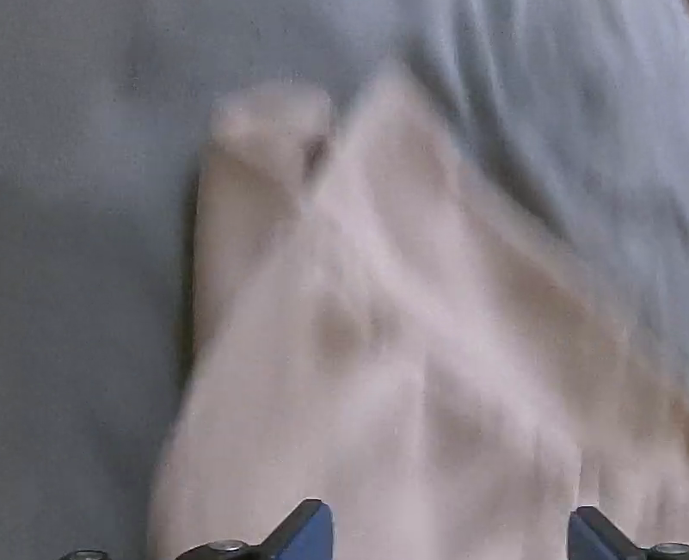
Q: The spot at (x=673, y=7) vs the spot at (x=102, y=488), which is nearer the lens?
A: spot at (x=102, y=488)
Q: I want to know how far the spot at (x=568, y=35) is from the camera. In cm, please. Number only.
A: 49
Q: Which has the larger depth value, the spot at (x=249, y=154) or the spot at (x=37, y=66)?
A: spot at (x=249, y=154)
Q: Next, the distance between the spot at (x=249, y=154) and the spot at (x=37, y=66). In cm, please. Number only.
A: 9
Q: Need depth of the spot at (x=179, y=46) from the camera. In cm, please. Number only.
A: 26
